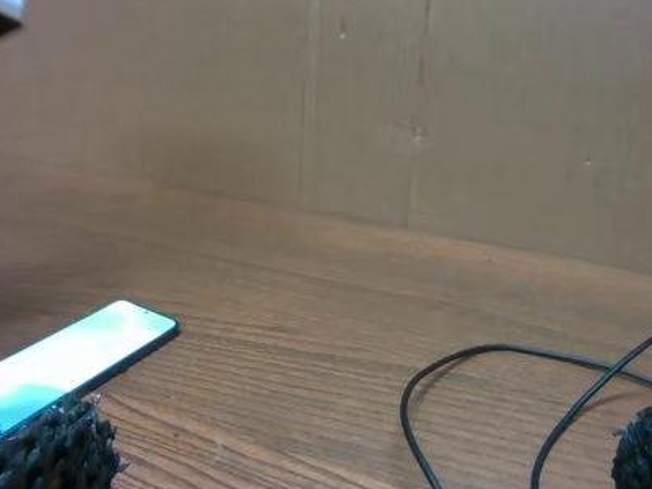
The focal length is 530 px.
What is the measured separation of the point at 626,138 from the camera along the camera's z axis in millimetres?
504

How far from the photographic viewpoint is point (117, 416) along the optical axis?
36.4 centimetres

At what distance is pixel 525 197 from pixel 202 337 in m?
0.369

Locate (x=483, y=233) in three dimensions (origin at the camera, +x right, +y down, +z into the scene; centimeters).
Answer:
(18.5, -1.3, 60.3)

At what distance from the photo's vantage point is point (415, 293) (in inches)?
20.09

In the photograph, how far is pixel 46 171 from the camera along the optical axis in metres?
0.835

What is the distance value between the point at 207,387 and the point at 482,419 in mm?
196

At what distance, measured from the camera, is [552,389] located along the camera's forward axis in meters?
0.383

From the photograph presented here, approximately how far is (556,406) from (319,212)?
39.6cm

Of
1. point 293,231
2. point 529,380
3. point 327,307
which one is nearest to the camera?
point 529,380

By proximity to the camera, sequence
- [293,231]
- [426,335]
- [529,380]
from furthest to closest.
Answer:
[293,231] → [426,335] → [529,380]

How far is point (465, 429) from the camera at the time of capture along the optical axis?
347mm

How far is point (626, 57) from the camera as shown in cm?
47.9

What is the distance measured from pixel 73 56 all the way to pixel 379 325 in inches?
23.30

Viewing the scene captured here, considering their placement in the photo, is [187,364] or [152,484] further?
[187,364]

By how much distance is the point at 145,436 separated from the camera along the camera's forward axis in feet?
1.140

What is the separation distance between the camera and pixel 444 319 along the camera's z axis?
1.535ft

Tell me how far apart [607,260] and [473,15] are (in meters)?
0.301

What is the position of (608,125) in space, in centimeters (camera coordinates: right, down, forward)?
(28.7, -12.0, 50.6)

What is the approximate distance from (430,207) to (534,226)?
122 millimetres

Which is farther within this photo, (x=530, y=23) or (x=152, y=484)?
(x=530, y=23)

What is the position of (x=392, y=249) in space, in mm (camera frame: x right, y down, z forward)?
(77, 6, 598)
